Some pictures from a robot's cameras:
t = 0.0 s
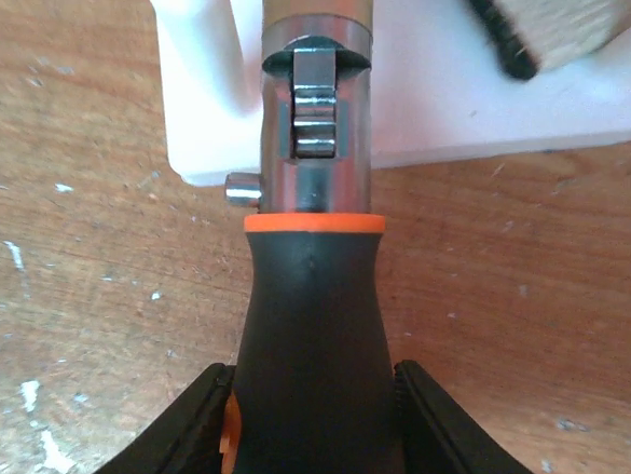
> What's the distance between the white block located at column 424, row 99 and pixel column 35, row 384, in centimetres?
Around 15.1 centimetres.
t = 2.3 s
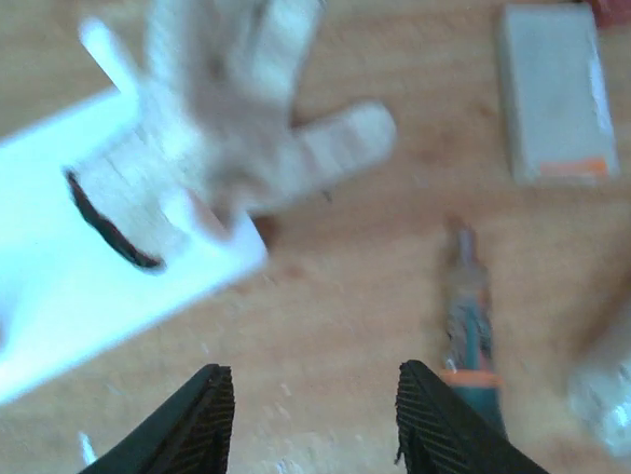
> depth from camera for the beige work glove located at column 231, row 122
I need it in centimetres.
About 19.8 centimetres.
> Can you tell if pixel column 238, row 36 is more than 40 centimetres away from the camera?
no
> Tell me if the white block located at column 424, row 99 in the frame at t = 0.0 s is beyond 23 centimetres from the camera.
no
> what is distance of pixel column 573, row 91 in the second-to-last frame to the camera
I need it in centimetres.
13.2 centimetres or so.
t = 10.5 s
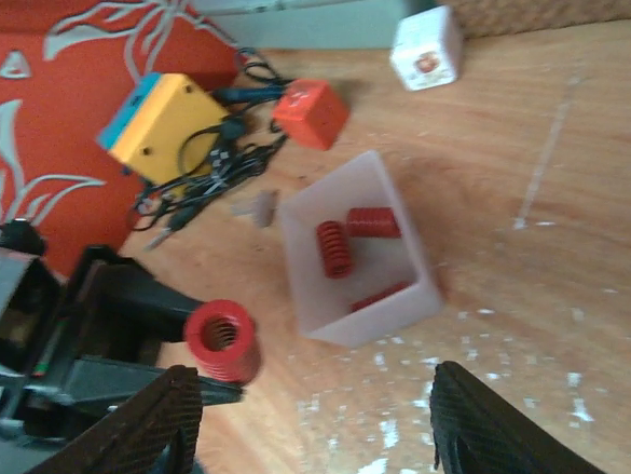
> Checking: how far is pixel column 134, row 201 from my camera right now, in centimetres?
That's 74.5 centimetres.
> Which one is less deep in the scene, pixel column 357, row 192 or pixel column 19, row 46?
Pixel column 357, row 192 is closer to the camera.
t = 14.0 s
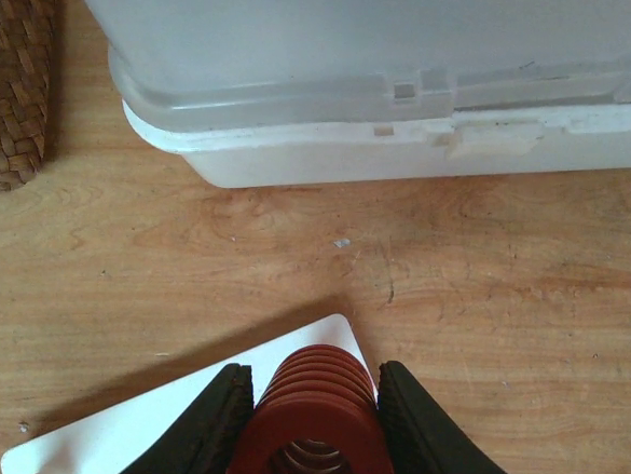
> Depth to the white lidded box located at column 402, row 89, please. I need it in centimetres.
The white lidded box located at column 402, row 89 sits about 13.3 centimetres away.
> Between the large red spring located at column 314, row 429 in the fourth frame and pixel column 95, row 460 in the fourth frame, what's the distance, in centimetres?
Close to 14.6 centimetres.
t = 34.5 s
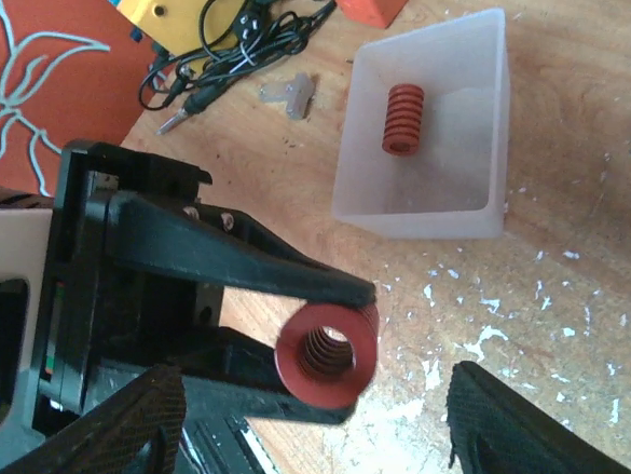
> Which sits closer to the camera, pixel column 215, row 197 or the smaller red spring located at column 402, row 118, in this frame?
The nearer one is the smaller red spring located at column 402, row 118.
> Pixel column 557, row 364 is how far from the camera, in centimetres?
Roughly 25.8 centimetres from the viewpoint.
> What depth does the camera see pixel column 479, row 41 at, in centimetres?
Close to 29.6 centimetres.
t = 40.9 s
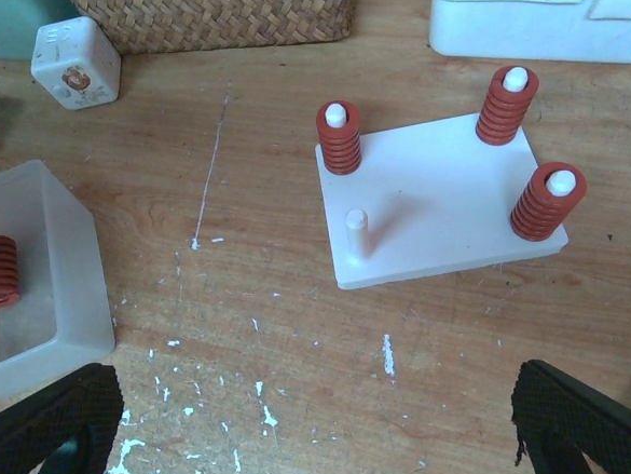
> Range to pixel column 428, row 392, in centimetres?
It's roughly 27.0 centimetres from the lens.
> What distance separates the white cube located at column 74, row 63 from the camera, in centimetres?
About 36.6 centimetres from the camera.
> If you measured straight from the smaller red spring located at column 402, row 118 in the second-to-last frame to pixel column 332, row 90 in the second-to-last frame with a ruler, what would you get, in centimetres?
That's roughly 11.6 centimetres.
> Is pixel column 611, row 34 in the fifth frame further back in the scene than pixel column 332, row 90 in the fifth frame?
no
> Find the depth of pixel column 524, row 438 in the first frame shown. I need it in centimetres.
I'd say 13.8 centimetres.
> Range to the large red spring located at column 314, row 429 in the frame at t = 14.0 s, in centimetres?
It's roughly 7.8 centimetres from the lens.
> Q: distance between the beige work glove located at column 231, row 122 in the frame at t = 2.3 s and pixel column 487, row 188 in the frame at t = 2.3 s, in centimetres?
Around 14.0 centimetres, point to point.
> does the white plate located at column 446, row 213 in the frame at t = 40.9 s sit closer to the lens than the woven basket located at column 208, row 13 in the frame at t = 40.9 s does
yes
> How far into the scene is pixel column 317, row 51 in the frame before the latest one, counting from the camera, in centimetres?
Looks like 45.8 centimetres.
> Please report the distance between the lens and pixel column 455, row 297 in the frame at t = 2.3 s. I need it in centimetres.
Somewhere near 20.5 centimetres.
